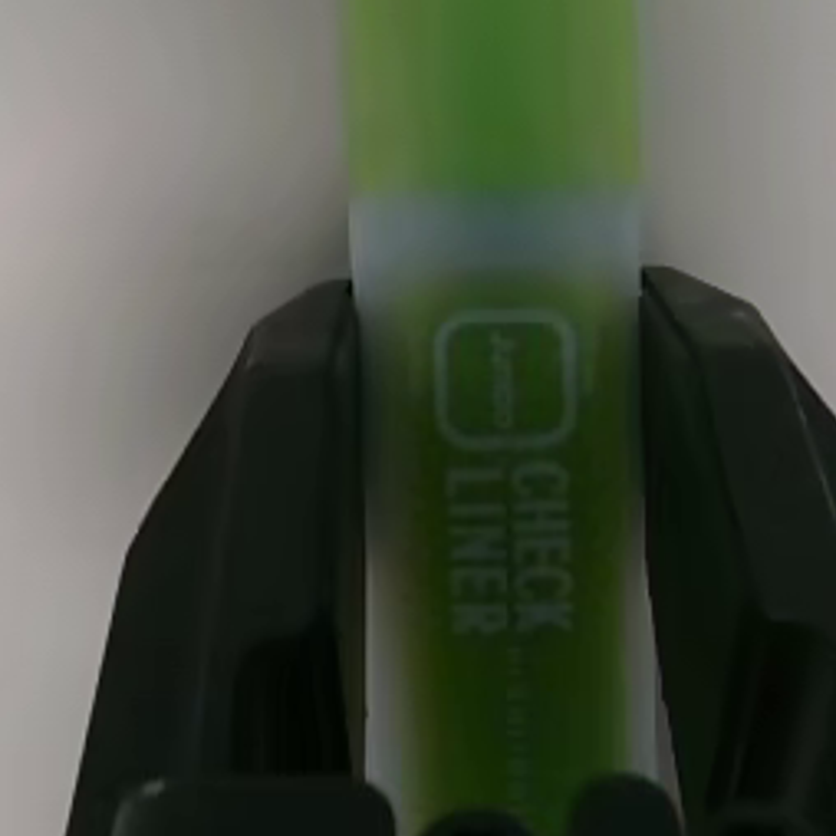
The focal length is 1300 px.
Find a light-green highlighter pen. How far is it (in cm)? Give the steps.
Location: (492, 274)
Endpoints: (364, 321), (637, 314)
Size in the image = sqrt((637 - 364)**2 + (321 - 314)**2) = 273 px
Real size ~ 2.3 cm
Depth = focal length * real size / size in the image = 1300 * 2.3 / 273 = 11.0 cm
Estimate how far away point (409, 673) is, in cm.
11.2
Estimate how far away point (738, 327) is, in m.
0.105
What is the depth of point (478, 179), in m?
0.110
